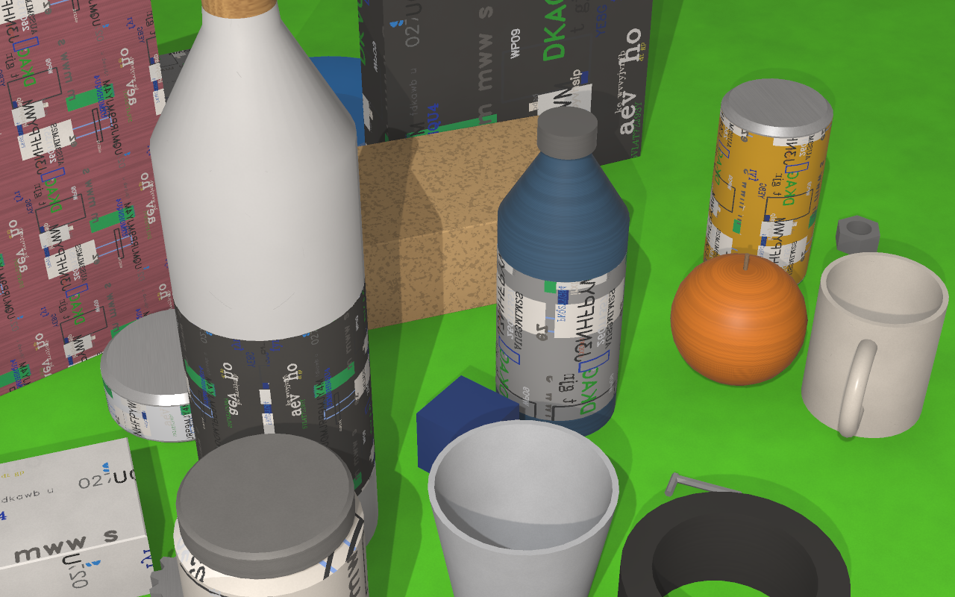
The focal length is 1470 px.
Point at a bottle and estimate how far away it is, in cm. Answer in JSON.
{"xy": [561, 280], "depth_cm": 75.0}
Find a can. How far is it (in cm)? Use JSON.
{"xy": [768, 172], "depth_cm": 86.5}
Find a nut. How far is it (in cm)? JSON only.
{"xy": [857, 235], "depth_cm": 95.2}
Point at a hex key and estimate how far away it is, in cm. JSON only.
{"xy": [693, 483], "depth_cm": 78.6}
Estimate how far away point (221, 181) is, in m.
0.594
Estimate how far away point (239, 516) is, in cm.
59.2
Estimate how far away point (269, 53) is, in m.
0.589
